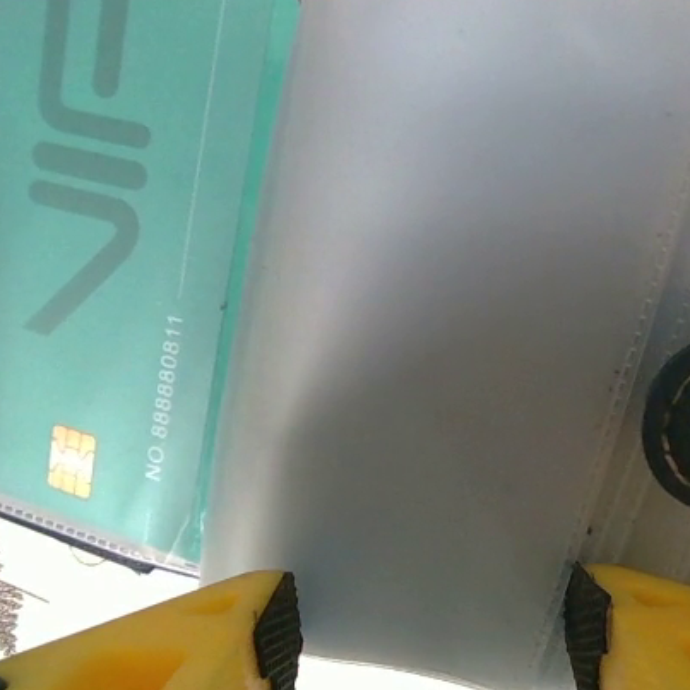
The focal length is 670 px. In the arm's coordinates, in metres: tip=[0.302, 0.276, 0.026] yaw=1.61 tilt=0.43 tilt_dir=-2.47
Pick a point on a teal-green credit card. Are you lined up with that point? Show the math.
Teal-green credit card: at (117, 88)
Spot straight below the gripper: (435, 594)
Error right in the picture ≈ -0.046 m
Error up in the picture ≈ 0.074 m
Picture right, in the arm's axes = (cos(yaw), sin(yaw)) = (cos(1.61), sin(1.61)) = (-0.039, 0.999)
Picture up, in the arm's axes = (-sin(yaw), cos(yaw)) = (-0.999, -0.039)
Move = error right · picture right + error up · picture up = -0.046 · (-0.039, 0.999) + 0.074 · (-0.999, -0.039) = (-0.072, -0.049) m
New position = tip + move = (0.302, 0.276) + (-0.072, -0.049) = (0.230, 0.227) m
Length of the move = √((-0.072)² + (-0.049)²) = 0.087 m
Lined up (within 0.02 m)? 0.087 ≥ 0.02, so no
